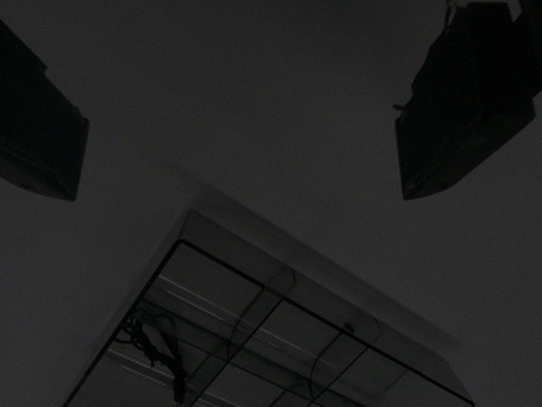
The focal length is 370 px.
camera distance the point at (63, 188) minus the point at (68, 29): -7.1 centimetres
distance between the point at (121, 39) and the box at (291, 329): 17.7 centimetres
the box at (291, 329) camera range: 22.1 centimetres
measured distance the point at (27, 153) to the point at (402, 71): 15.5 centimetres
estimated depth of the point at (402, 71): 17.1 centimetres
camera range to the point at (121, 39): 15.9 centimetres
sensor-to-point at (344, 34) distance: 16.3 centimetres
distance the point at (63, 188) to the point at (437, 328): 22.5 centimetres
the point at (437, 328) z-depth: 22.9 centimetres
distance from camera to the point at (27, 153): 7.3 centimetres
